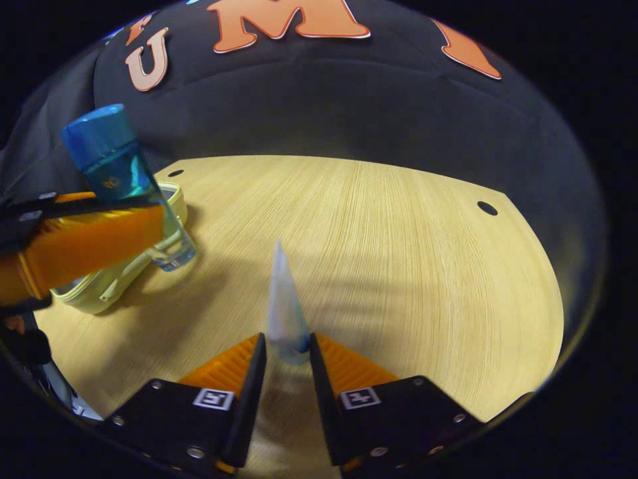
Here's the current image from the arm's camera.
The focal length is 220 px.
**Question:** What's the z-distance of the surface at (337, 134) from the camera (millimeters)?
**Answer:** Roughly 495 millimeters from the viewpoint.

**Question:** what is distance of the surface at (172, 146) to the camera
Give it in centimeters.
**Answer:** Depth: 59.4 centimeters.

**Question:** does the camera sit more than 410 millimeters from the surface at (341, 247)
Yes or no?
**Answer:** no

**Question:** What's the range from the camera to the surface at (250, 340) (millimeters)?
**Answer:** Close to 132 millimeters.

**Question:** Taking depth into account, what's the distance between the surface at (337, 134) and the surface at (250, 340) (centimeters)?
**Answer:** Just about 53.2 centimeters.

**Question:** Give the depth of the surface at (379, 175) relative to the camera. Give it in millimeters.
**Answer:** I'd say 455 millimeters.

